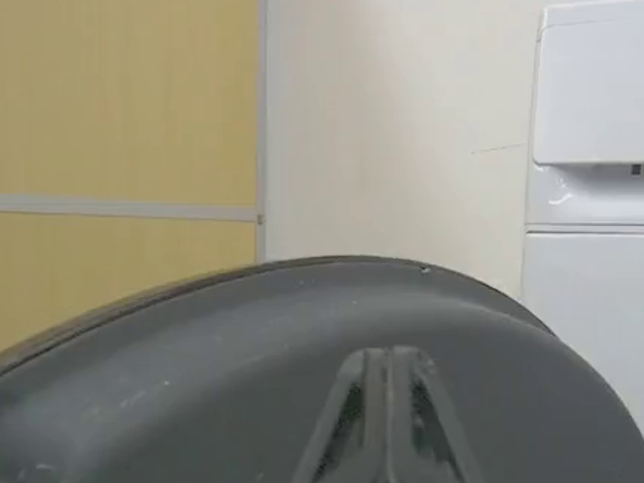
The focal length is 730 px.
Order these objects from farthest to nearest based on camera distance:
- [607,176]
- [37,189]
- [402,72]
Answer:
[402,72], [37,189], [607,176]

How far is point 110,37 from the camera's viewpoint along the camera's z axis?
0.832 m

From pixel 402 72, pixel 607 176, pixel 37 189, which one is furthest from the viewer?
pixel 402 72

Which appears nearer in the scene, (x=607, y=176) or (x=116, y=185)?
(x=607, y=176)

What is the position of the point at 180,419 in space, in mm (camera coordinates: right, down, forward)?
(-32, 40, 163)

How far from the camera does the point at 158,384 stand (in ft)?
0.542

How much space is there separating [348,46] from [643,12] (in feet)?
2.010

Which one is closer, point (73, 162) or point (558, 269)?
point (558, 269)

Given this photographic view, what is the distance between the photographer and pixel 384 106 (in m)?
0.967

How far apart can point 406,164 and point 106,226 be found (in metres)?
0.374

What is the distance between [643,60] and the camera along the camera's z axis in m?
0.402

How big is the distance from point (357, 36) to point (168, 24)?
0.782 ft

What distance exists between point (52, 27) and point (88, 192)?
0.542ft

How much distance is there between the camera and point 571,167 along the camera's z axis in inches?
16.18

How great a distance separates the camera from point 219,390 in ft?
0.556

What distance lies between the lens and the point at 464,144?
3.001 ft

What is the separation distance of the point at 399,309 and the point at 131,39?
0.726 meters

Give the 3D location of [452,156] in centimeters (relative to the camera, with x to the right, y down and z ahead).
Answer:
(16.3, -10.6, 92.3)

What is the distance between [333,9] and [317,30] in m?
0.035

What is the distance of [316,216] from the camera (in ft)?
3.354

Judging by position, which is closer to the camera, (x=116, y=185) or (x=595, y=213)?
(x=595, y=213)

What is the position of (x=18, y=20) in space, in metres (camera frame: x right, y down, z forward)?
(-0.285, -0.207, 0.744)

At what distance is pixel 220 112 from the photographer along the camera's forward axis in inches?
38.67
